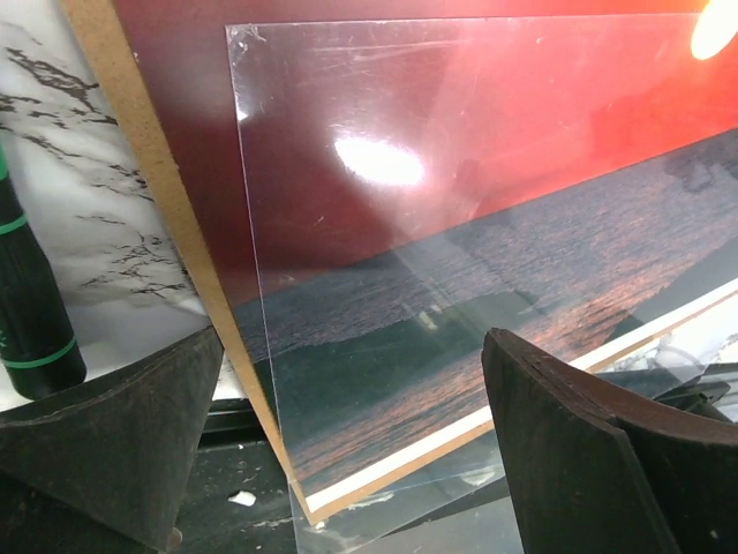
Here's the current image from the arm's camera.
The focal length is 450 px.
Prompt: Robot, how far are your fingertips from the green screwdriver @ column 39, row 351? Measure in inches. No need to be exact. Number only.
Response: 3

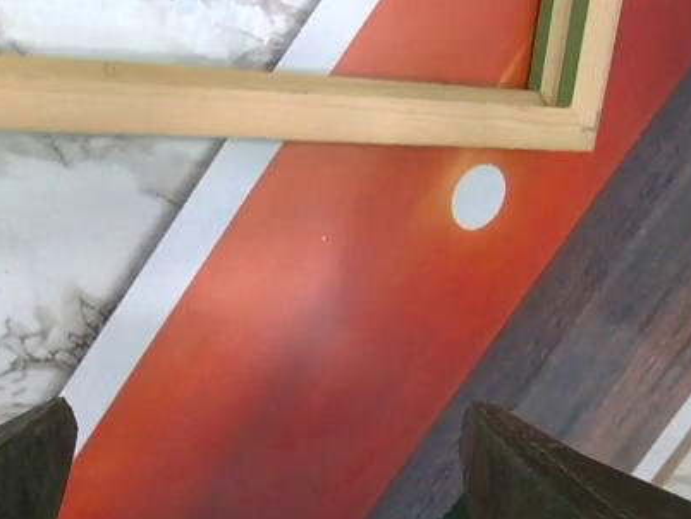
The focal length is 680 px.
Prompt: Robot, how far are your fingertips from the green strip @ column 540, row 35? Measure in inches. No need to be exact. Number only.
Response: 8

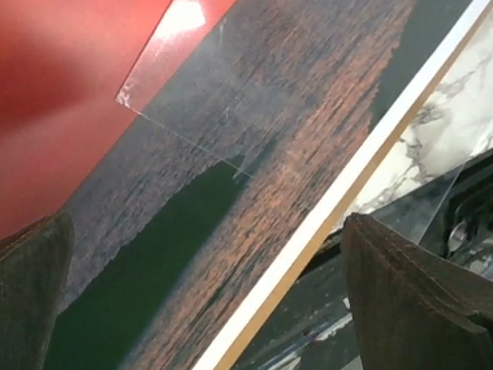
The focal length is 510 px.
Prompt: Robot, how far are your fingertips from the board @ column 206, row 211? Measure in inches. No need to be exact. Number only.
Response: 4

